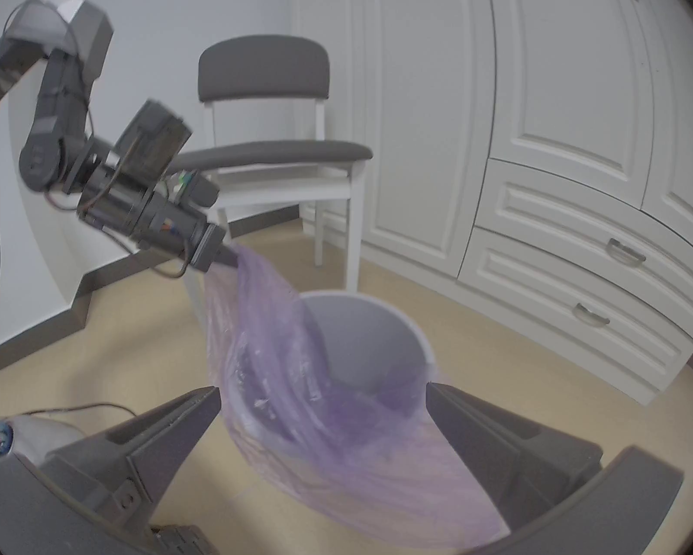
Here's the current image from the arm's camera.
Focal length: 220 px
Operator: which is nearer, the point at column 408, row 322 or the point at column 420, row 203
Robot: the point at column 408, row 322
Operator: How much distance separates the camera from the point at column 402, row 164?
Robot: 65.2 centimetres
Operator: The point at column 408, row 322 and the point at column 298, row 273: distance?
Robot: 60.6 centimetres
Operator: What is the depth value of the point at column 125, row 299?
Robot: 60.4 centimetres
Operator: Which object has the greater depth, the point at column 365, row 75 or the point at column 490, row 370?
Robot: the point at column 365, row 75
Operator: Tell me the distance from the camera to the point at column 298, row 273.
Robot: 82.3 centimetres
